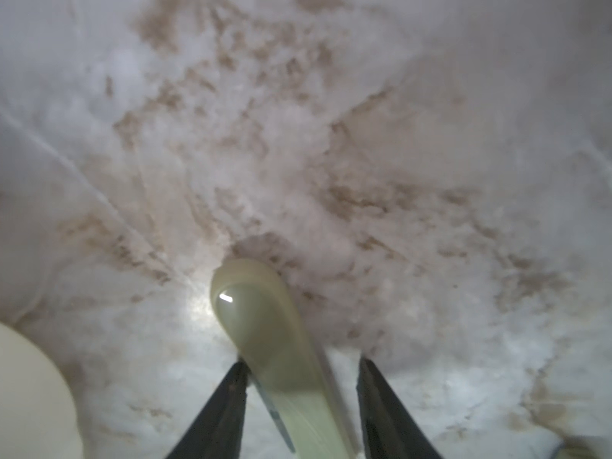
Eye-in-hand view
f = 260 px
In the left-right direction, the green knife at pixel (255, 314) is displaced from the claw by 0.016 metres to the left.
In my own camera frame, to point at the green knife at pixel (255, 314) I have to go up.
